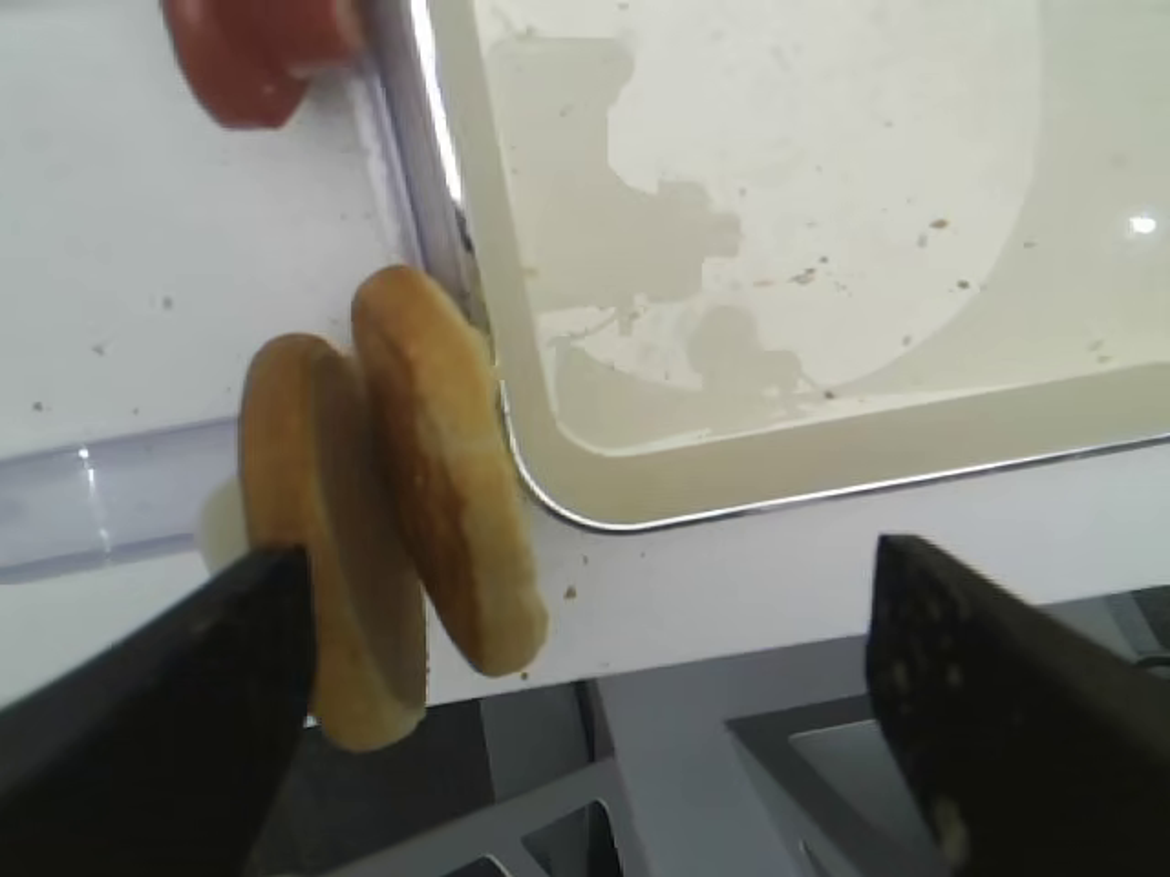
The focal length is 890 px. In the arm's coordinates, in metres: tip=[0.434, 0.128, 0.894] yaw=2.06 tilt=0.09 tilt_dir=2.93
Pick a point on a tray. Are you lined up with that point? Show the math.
Tray: pixel (770, 485)
Going straight down, the gripper lands at: (559, 370)
Gap right in the image ≈ 0.051 m
Gap up in the image ≈ -0.025 m
Image right, in the arm's axes = (cos(yaw), sin(yaw)) = (cos(2.06), sin(2.06)) = (-0.470, 0.883)
Image up, in the arm's axes = (-sin(yaw), cos(yaw)) = (-0.883, -0.470)
Move = gap right · image right + gap up · image up = 0.051 · (-0.470, 0.883) + (-0.025) · (-0.883, -0.470) = (-0.002, 0.057) m
Target = tip + move = (0.434, 0.128) + (-0.002, 0.057) = (0.432, 0.185) m
Distance to move = √((-0.002)² + 0.057²) = 0.057 m
Lined up (within 0.02 m)? 0.057 ≥ 0.02, so no
